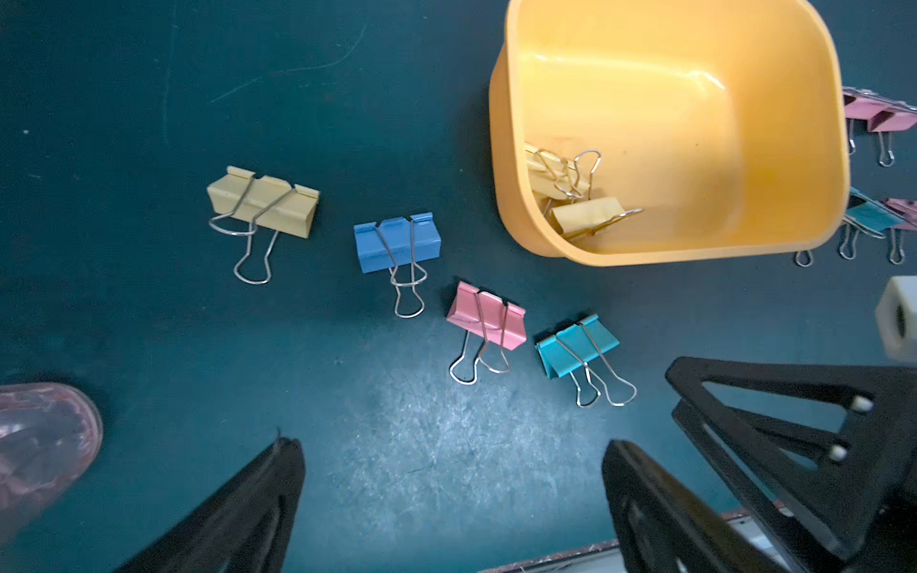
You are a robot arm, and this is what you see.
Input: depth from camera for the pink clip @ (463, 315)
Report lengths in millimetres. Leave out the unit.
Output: 204
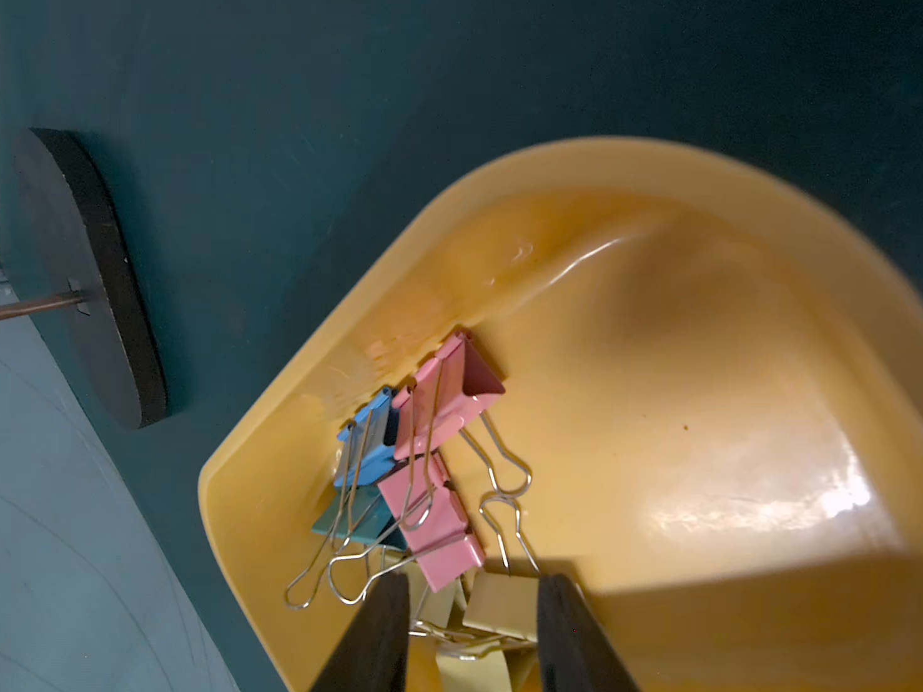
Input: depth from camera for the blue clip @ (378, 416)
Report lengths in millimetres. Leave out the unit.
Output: 179
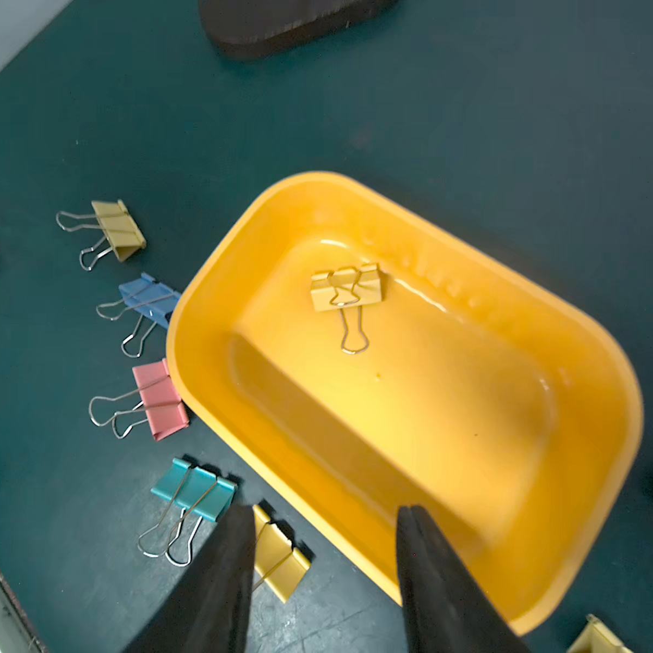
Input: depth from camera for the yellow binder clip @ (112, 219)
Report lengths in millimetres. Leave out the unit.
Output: 327
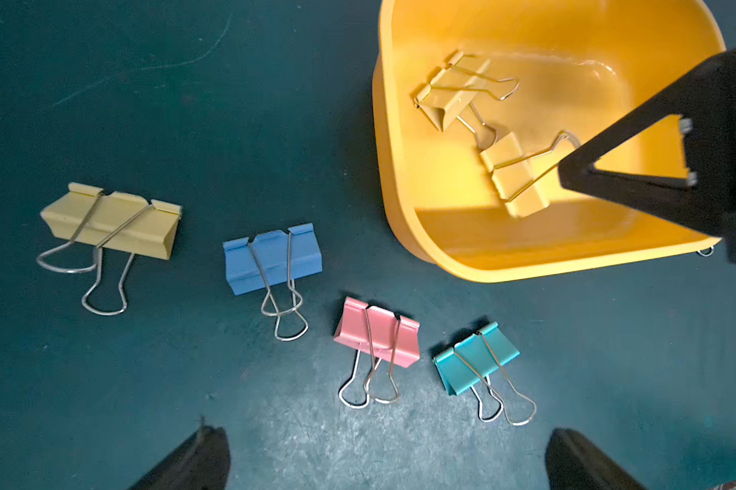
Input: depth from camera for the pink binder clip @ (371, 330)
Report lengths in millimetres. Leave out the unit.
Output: 205
